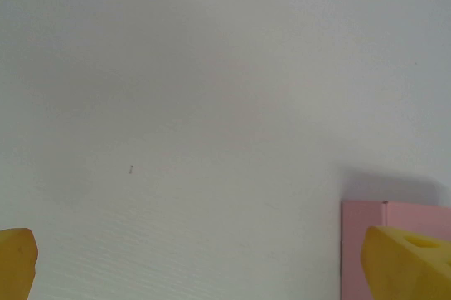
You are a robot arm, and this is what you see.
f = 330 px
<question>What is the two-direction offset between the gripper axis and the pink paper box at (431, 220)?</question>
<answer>197 mm to the right, 115 mm down</answer>
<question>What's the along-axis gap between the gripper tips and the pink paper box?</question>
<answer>137 mm</answer>
